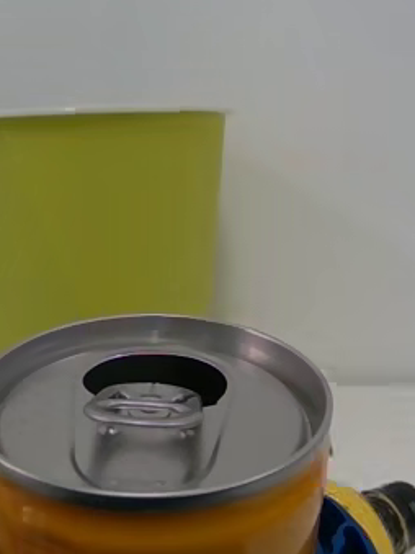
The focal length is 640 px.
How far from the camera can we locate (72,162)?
0.330m

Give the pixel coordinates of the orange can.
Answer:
[154,538]

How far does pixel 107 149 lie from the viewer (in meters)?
0.332

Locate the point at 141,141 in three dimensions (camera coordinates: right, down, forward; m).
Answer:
(-0.035, -0.072, 0.338)

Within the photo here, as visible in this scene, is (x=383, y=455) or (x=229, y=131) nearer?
(x=383, y=455)

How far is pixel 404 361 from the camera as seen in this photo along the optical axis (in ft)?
1.846

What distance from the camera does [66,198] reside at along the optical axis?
13.26 inches

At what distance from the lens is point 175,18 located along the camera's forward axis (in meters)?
0.482

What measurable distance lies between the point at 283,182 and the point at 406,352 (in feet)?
0.595

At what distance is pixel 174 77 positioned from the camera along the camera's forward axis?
19.45 inches

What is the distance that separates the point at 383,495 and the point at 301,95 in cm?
31.1

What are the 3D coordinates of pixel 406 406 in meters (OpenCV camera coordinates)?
(0.155, 0.101, 0.517)

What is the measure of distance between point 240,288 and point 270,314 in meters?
0.034

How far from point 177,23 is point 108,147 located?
0.198 meters

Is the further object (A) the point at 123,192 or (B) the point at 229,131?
(B) the point at 229,131

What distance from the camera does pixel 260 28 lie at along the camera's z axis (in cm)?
48.6

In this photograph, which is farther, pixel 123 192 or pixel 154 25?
pixel 154 25

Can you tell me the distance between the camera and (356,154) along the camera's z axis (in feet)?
1.686
